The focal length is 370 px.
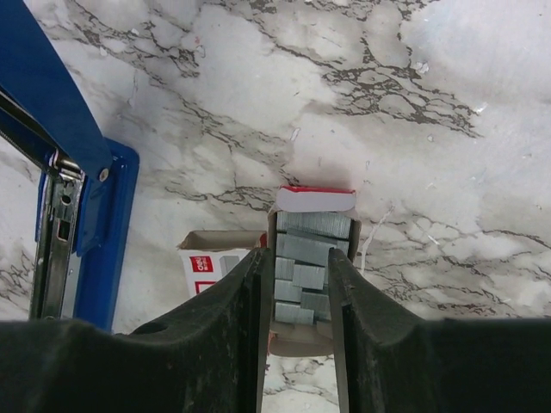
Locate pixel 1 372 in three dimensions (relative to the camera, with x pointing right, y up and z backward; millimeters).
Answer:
(-23, -14, -34)

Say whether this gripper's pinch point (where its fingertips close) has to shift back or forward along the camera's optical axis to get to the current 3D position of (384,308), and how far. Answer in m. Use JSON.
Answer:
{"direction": "back", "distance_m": 0.066}

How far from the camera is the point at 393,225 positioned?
17.4 cm

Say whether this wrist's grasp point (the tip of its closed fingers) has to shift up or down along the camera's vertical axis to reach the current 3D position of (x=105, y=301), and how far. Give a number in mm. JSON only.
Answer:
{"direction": "down", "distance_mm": 32}

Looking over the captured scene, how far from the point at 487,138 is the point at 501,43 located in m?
0.038

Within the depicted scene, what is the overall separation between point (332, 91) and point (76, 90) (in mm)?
94

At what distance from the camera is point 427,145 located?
0.517ft

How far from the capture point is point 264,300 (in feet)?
0.404

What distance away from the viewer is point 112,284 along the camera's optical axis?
20.8 centimetres

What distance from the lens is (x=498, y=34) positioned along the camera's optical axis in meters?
0.137

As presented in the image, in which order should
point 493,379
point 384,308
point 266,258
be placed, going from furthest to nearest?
1. point 266,258
2. point 384,308
3. point 493,379

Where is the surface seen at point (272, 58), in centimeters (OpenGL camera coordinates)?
(-0.1, 6.2, -15.6)

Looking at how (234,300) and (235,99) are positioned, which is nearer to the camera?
(234,300)

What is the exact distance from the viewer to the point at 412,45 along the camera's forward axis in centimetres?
14.5

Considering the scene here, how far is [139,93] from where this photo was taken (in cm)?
17.3

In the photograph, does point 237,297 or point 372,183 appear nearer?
point 237,297

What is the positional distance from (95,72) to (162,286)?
4.38 inches

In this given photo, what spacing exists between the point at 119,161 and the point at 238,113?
0.194 feet

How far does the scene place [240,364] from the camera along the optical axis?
0.085 m

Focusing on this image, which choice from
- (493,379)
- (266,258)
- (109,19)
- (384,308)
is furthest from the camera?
(109,19)

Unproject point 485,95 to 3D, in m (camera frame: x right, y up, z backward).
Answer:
(0.087, 0.046, -0.146)

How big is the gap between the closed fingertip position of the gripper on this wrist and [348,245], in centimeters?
3.4

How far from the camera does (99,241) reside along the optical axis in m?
0.188

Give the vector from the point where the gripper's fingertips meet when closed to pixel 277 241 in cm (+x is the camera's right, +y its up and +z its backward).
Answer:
(-0.8, 0.3, -2.8)

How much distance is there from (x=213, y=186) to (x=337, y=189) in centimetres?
5.9

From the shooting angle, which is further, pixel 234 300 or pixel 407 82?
pixel 407 82

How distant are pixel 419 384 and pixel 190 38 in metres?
0.161
